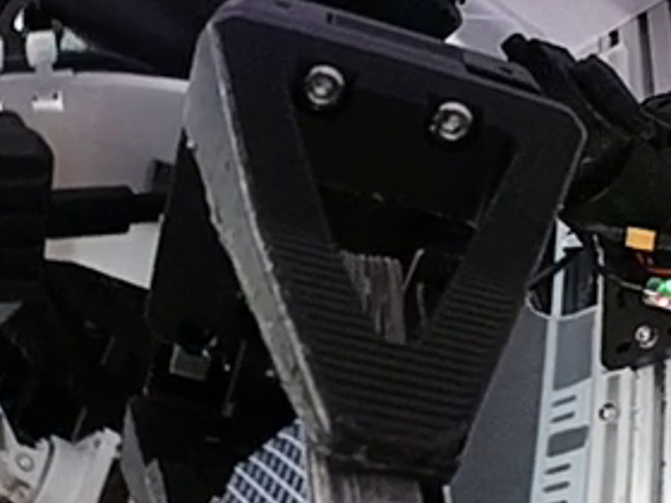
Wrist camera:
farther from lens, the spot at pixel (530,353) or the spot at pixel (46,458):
the spot at pixel (46,458)
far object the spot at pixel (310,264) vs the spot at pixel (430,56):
the spot at pixel (430,56)
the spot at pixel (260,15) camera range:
0.130 m
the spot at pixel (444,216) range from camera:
0.133 m
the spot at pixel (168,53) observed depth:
0.216 m
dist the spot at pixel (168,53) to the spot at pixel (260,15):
0.094 m
